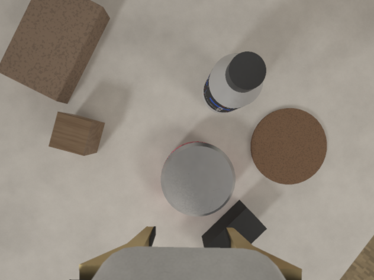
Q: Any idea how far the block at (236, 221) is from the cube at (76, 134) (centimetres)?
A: 20.2 centimetres
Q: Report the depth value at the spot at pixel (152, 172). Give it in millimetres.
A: 273 millimetres
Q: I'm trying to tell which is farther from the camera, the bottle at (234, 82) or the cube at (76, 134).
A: the cube
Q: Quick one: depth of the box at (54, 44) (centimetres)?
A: 23.9 centimetres
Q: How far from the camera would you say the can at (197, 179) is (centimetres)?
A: 24.0 centimetres
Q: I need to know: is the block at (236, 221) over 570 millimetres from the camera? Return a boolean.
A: false
